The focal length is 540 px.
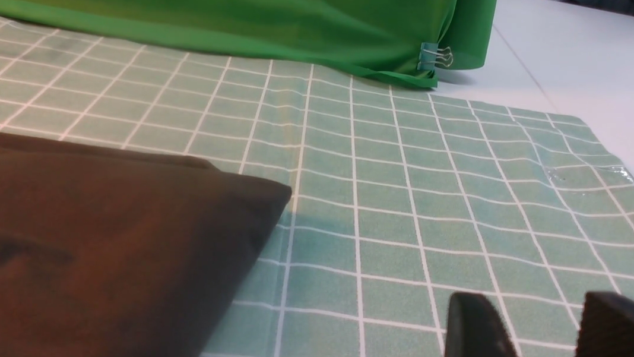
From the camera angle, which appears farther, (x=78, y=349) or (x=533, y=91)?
(x=533, y=91)

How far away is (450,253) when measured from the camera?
396 mm

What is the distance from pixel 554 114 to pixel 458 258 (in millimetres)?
351

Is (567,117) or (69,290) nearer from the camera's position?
(69,290)

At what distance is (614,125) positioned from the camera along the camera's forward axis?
65.4 centimetres

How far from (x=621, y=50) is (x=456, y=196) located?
2.331 feet

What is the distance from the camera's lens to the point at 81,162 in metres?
0.41

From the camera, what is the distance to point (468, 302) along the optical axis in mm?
101

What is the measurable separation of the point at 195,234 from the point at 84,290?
0.253 ft

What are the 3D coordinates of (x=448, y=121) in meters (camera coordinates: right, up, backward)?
(0.147, 0.064, -0.598)

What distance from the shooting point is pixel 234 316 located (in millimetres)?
315

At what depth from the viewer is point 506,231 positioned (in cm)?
42.8

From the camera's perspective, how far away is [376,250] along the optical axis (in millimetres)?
387

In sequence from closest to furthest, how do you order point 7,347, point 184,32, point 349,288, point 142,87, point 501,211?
point 7,347
point 349,288
point 501,211
point 142,87
point 184,32

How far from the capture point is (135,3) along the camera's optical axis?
25.83 inches

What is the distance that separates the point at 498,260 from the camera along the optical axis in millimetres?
396

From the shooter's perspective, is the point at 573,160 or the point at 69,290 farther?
the point at 573,160

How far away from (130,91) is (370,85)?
0.28 meters

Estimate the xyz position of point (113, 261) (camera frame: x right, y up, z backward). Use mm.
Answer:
(-123, -50, -333)

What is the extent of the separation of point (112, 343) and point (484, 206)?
310 millimetres

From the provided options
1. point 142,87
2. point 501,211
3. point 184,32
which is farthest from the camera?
point 184,32

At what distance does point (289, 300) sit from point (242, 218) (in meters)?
0.08

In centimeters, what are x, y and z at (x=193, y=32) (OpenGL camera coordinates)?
(-14.9, 17.7, -66.8)
